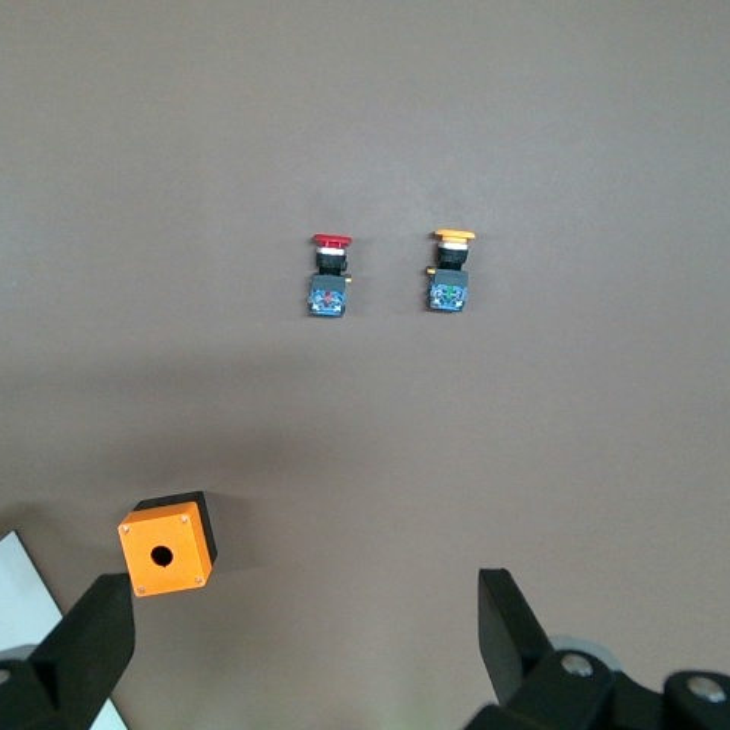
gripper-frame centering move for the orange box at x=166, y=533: left by 0.158 m, down by 0.147 m
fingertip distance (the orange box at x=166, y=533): 0.448 m
